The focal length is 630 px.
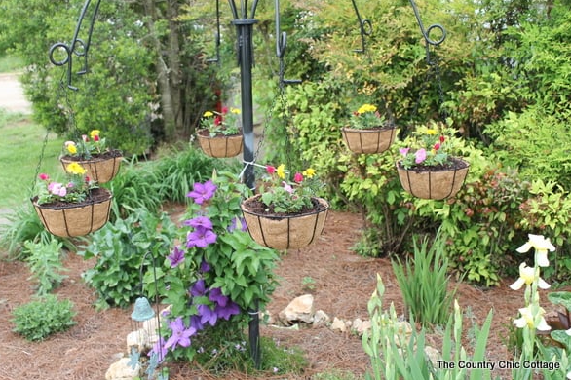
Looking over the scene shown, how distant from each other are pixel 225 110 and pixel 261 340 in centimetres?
160

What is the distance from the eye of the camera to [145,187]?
6.27m

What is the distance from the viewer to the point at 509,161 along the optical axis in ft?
15.3

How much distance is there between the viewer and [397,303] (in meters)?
4.20

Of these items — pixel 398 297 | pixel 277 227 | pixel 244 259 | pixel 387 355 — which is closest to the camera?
pixel 387 355

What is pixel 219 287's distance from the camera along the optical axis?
3.10 metres

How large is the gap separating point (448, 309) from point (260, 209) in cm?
196

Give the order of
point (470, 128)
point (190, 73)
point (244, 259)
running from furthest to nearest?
point (190, 73), point (470, 128), point (244, 259)

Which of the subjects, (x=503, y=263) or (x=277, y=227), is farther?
(x=503, y=263)

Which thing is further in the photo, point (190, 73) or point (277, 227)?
point (190, 73)

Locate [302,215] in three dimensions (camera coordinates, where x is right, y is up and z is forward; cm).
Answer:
(7, -10, 241)

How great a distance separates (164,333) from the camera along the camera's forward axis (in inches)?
129

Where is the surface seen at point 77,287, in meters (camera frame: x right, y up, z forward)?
(-1.57, -0.74, 4.74)

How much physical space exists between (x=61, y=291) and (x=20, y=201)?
2344mm

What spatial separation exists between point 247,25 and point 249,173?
71 cm

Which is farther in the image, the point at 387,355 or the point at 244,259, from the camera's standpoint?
the point at 244,259

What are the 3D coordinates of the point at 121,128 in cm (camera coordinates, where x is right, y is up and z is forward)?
(-195, 74, 747)

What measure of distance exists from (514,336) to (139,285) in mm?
2427

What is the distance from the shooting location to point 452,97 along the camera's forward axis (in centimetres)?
501

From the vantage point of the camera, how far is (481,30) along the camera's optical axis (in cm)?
499

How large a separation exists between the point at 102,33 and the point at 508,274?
16.5ft

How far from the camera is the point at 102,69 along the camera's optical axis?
7023 millimetres

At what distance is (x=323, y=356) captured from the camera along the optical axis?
349cm
